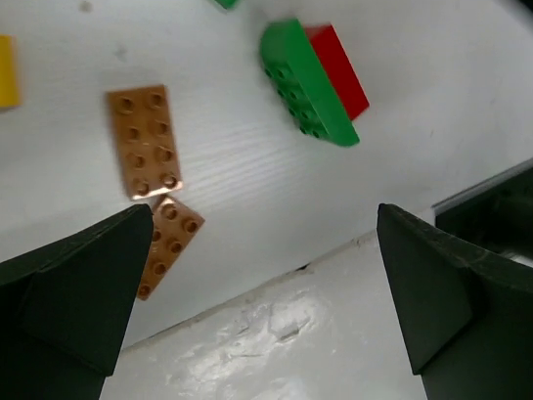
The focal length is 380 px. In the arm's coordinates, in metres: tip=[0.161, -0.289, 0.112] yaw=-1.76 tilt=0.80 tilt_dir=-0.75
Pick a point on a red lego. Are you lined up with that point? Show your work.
Red lego: at (327, 45)
Spot straight below the gripper: (186, 162)
Offset right in the picture ≈ 0.083 m
Offset up in the picture ≈ 0.070 m
Picture right, in the arm's axes = (cos(yaw), sin(yaw)) = (cos(-1.76), sin(-1.76)) = (-0.188, -0.982)
Picture up, in the arm's axes = (-sin(yaw), cos(yaw)) = (0.982, -0.188)
Move = offset right * picture right + offset up * picture up = 0.083 * (-0.188, -0.982) + 0.070 * (0.982, -0.188) = (0.053, -0.095) m
Target = tip + move = (0.161, -0.289) + (0.053, -0.095) = (0.214, -0.384) m
Distance to move = sqrt(0.053^2 + (-0.095)^2) = 0.109 m
Lined up (within 0.02 m)? 0.109 >= 0.02, so no
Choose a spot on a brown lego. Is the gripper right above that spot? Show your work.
Brown lego: at (140, 111)
Spot straight below the gripper: (186, 162)
Offset right in the picture ≈ -0.027 m
Offset up in the picture ≈ 0.035 m
Picture right, in the arm's axes = (cos(yaw), sin(yaw)) = (cos(-1.76), sin(-1.76)) = (-0.188, -0.982)
Picture up, in the arm's axes = (-sin(yaw), cos(yaw)) = (0.982, -0.188)
Move = offset right * picture right + offset up * picture up = -0.027 * (-0.188, -0.982) + 0.035 * (0.982, -0.188) = (0.039, 0.020) m
Target = tip + move = (0.161, -0.289) + (0.039, 0.020) = (0.200, -0.269) m
Distance to move = sqrt(0.039^2 + 0.020^2) = 0.044 m
Lined up (within 0.02 m)? 0.044 >= 0.02, so no
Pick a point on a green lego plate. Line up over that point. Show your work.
Green lego plate: at (291, 65)
Spot straight below the gripper: (186, 162)
Offset right in the picture ≈ 0.058 m
Offset up in the picture ≈ 0.059 m
Picture right, in the arm's axes = (cos(yaw), sin(yaw)) = (cos(-1.76), sin(-1.76)) = (-0.188, -0.982)
Picture up, in the arm's axes = (-sin(yaw), cos(yaw)) = (0.982, -0.188)
Move = offset right * picture right + offset up * picture up = 0.058 * (-0.188, -0.982) + 0.059 * (0.982, -0.188) = (0.047, -0.068) m
Target = tip + move = (0.161, -0.289) + (0.047, -0.068) = (0.208, -0.357) m
Distance to move = sqrt(0.047^2 + (-0.068)^2) = 0.083 m
Lined up before moving (within 0.02 m)? 0.083 >= 0.02, so no
